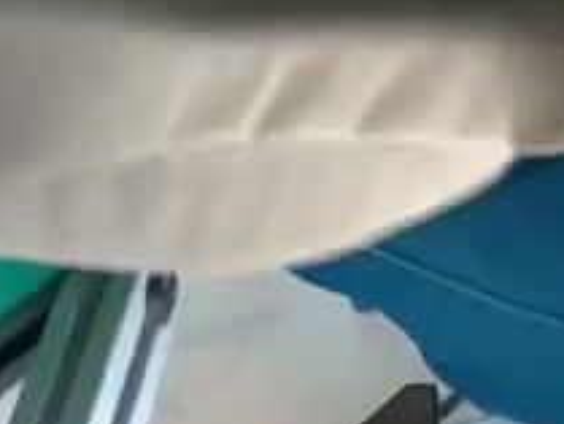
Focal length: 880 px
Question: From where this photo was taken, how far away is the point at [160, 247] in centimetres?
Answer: 15

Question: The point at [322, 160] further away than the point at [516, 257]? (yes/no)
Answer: no

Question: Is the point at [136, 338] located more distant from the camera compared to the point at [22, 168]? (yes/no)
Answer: yes

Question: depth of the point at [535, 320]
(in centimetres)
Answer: 57

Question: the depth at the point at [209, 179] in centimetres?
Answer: 15

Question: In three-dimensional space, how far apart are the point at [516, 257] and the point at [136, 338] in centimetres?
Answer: 40

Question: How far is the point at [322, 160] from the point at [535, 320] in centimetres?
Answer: 46

